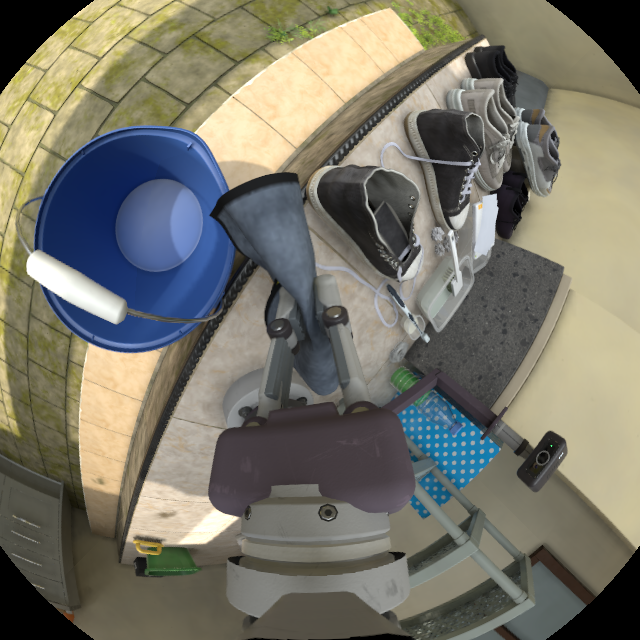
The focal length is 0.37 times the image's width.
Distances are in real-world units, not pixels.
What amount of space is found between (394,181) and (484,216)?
335 millimetres

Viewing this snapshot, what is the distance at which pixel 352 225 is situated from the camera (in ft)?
0.880

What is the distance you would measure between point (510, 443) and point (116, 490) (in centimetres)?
148.3

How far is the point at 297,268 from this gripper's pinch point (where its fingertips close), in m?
0.031

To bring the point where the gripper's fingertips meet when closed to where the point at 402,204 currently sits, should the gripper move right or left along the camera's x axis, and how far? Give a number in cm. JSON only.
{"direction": "right", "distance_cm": 11.3}

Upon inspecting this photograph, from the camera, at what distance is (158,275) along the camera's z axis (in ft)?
1.363

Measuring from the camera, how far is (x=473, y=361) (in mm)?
464

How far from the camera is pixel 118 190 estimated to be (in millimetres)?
268

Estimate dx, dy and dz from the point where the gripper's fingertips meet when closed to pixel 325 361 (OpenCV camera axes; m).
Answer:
(0.009, 0.032, 0.006)

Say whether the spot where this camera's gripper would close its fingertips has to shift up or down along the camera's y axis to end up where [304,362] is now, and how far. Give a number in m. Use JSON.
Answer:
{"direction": "down", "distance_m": 0.034}

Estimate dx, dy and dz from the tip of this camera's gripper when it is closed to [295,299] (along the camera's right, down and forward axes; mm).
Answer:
(-6, -1, -18)

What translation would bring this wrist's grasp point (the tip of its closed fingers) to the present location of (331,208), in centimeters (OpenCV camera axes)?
(1.9, -12.5, 13.2)

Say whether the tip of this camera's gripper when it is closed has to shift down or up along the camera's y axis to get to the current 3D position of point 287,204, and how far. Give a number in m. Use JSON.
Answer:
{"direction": "up", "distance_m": 0.042}

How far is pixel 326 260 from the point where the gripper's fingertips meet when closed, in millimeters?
244

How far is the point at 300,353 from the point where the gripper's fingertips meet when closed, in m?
0.035

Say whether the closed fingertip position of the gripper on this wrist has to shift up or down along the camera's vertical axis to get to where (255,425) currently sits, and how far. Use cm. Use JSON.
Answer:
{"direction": "down", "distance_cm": 4.2}

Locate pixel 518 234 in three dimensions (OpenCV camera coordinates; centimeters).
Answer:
(70.8, -30.5, 59.2)

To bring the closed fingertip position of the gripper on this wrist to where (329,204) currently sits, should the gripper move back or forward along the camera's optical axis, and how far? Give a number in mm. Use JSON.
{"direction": "forward", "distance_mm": 129}

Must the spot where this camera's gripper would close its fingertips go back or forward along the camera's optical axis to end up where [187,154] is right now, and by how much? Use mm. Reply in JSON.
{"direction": "forward", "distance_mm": 70}

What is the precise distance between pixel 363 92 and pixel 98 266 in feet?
2.437
